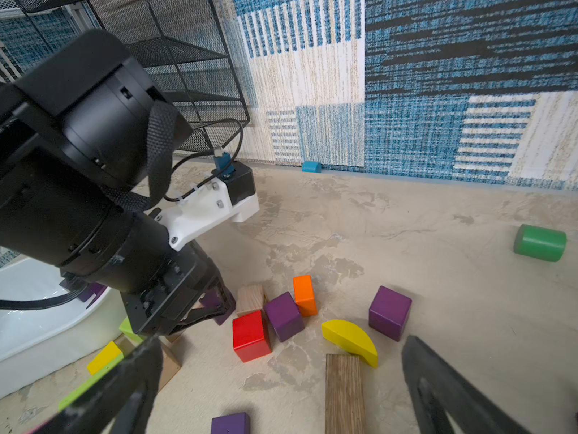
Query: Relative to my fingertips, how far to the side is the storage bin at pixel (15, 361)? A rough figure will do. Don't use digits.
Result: twenty-seven centimetres left
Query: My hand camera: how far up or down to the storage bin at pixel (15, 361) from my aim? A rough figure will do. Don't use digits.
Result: fourteen centimetres down
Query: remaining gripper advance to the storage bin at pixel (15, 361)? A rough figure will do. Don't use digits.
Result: nine centimetres
